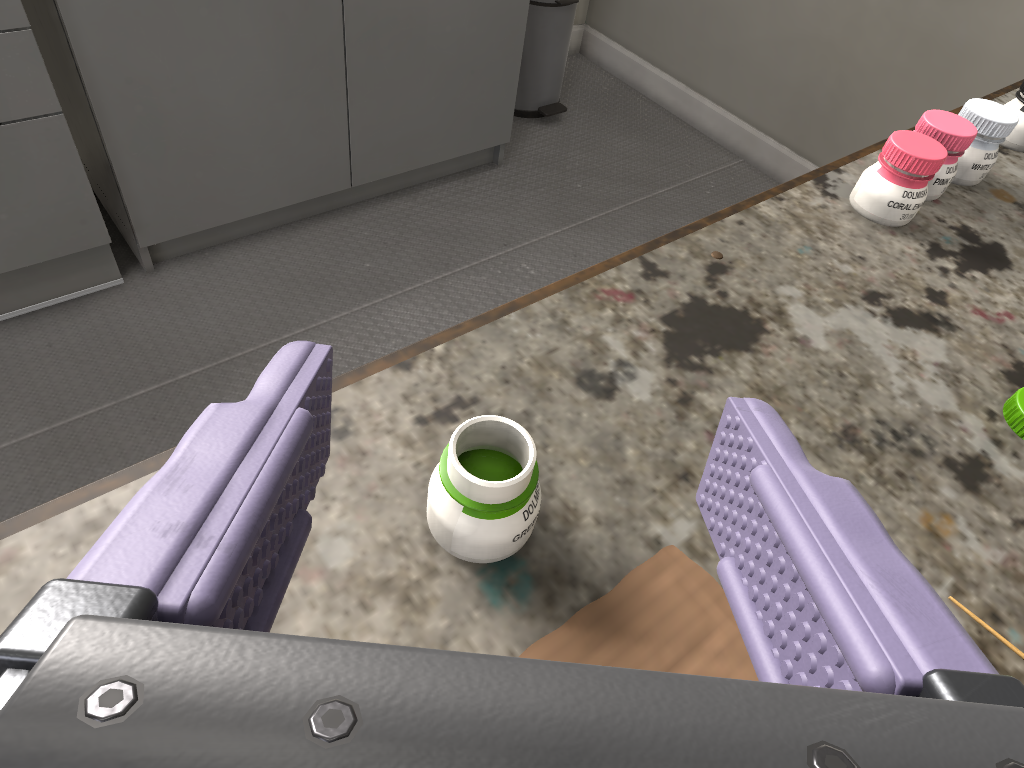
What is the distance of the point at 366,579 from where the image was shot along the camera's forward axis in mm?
270

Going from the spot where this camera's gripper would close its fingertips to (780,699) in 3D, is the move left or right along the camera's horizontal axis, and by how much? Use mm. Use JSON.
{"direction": "right", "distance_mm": 23}

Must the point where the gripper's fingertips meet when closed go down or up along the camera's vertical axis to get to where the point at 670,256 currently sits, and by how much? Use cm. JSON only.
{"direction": "up", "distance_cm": 9.0}

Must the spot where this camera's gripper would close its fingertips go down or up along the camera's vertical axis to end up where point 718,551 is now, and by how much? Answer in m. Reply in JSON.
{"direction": "down", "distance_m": 0.025}

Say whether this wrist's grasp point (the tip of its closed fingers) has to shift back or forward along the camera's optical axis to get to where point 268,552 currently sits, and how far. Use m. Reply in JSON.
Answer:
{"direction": "back", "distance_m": 0.044}

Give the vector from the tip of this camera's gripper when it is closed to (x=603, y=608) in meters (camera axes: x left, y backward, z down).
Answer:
(-0.033, -0.119, 0.080)

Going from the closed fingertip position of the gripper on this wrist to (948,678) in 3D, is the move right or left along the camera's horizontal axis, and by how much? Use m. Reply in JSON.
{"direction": "right", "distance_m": 0.049}

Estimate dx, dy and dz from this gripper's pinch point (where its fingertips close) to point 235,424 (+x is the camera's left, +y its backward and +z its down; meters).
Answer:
(0.047, 0.043, -0.003)

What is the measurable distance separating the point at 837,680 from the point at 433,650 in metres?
0.064

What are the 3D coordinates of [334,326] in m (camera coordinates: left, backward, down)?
(0.385, -1.487, -0.125)

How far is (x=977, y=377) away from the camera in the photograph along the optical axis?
39.9 cm

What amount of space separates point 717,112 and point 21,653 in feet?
7.993

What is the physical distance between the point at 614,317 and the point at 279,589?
0.303m

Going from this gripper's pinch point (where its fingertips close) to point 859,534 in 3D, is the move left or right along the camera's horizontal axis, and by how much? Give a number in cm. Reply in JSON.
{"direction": "right", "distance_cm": 5.2}

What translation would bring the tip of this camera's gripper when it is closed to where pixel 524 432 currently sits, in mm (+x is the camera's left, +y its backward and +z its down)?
(-2, -111, 9)

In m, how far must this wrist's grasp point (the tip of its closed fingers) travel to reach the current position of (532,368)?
0.204

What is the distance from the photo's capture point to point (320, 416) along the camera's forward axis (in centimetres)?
13.7

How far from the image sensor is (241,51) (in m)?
1.310

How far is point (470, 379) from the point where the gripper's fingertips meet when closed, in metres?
0.195

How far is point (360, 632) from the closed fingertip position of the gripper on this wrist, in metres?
0.146
